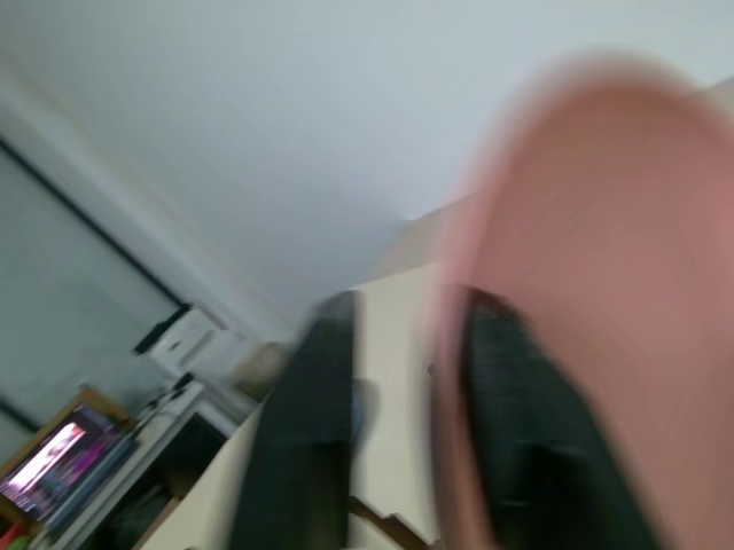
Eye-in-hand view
Input: does the camera sit more than 10 cm from the spot at column 717, row 150
(Y/N)
Output: Y.
Input: The spot at column 244, row 462 is how far from the camera? Reply in plain English.
Output: Looks like 6.3 cm.
Input: The spot at column 498, row 174 from the spot at column 717, row 150, distance? Reply in plain English.
Output: Best guess: 11.1 cm.
Input: What distance is the spot at column 471, row 355 from the camera at? Reply in plain English.
Output: Looks like 7.5 cm.
Input: How much is the distance from the spot at column 471, row 355 to the spot at column 461, row 298? Reply in plain English.
Output: About 1.5 cm apart.
Input: Which is at less depth: the spot at column 498, row 174 or the spot at column 452, row 480? Reply in plain English.
Output: The closer one is the spot at column 452, row 480.
